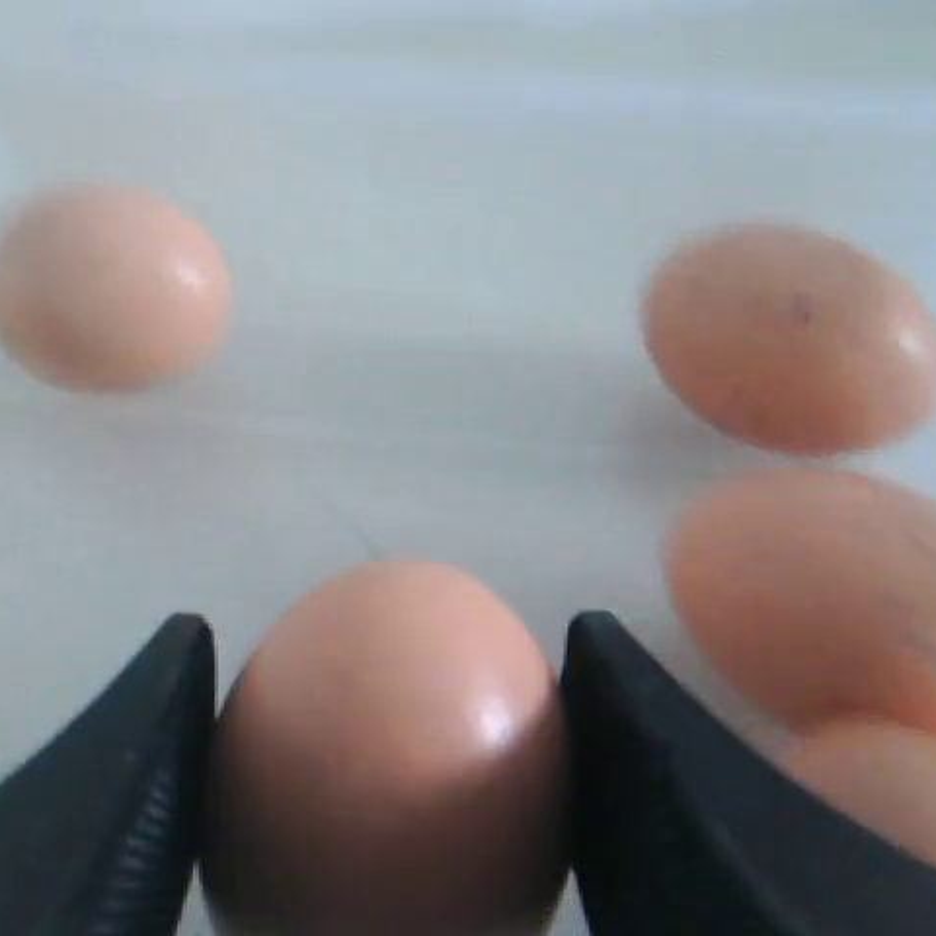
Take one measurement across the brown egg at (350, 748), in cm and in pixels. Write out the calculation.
Actual size ≈ 3.6 cm
Edges: (215, 748), (566, 748)
Size in the image = 566 − 215 = 351 px
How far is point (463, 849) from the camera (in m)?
0.089
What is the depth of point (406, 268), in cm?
30.5
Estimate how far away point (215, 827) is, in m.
0.097
